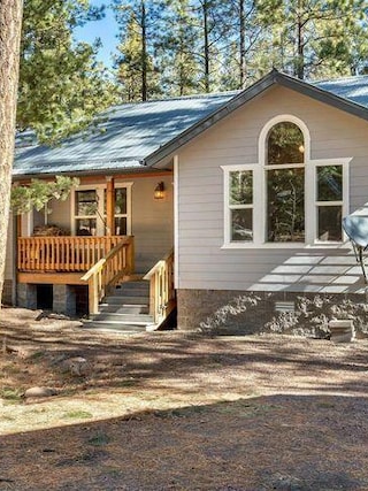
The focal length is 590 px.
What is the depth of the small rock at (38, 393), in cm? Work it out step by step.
Edge pixels: (23, 393), (57, 391)
Actual size ≈ 39.2 cm
Size in pixels = √((57 − 23)² + (393 − 391)²) = 34 px
Depth = focal length × actual size ÷ size in pixels = 590 × 39.2 ÷ 34 = 680.2 cm
